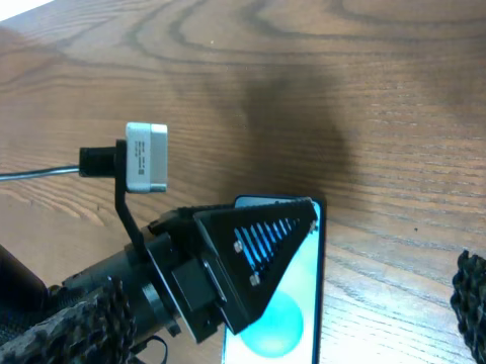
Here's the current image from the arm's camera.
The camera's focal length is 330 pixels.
**Question:** If you average the pixel positions of the phone and the white adapter, is the result to the right or left of the white adapter?
**Answer:** Right

**Question:** After rotating the image 180 degrees, would the phone be shown lower than the white adapter?
**Answer:** No

**Question:** If you average the pixel positions of the phone and the white adapter, is the result to the right or left of the phone?
**Answer:** Left

**Question:** Ranking the objects by how close they appear to the image's bottom edge, closest first, does the white adapter rank above the phone?
**Answer:** No

